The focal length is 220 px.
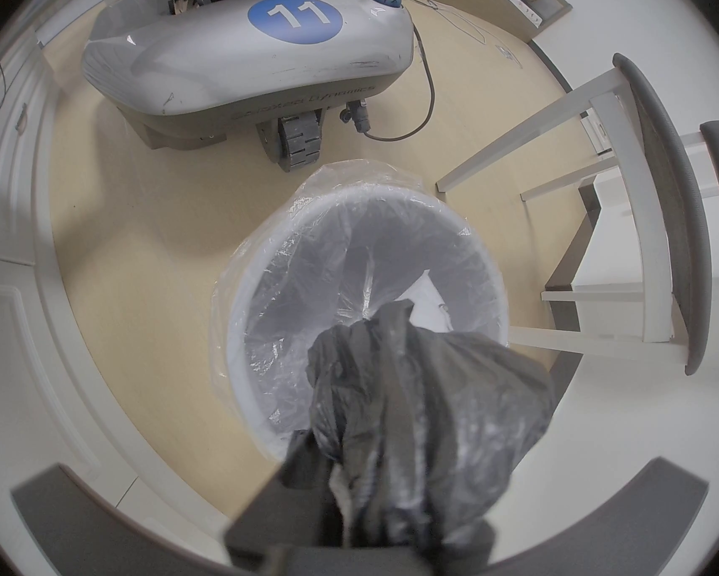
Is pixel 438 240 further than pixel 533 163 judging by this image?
No

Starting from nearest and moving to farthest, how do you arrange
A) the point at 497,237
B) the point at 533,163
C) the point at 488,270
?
1. the point at 488,270
2. the point at 497,237
3. the point at 533,163

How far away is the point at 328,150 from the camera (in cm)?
38.2

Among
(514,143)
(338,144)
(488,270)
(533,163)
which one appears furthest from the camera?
(533,163)

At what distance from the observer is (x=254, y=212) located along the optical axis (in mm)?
335

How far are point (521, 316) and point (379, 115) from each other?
0.653 metres

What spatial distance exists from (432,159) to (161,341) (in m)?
0.665

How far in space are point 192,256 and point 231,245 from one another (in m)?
0.070

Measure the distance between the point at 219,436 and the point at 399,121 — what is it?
754 millimetres

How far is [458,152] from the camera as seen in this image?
0.498m

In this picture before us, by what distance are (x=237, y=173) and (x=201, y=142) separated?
104mm

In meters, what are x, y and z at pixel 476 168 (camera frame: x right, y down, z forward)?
(0.228, -0.233, 0.364)

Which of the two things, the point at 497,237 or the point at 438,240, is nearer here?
the point at 438,240

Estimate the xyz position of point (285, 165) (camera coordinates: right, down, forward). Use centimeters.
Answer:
(-12.3, -20.6, 32.8)

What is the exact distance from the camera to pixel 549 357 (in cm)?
61.1

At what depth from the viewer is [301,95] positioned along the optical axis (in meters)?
0.183

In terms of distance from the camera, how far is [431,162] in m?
0.464

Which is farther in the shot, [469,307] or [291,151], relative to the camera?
[291,151]

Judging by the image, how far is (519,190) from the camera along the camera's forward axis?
23.09 inches

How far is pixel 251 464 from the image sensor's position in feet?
1.003

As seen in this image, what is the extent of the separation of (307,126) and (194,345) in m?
0.379

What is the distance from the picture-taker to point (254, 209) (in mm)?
335

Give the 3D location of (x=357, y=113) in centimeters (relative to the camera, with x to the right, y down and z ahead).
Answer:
(-0.2, -30.1, 31.6)
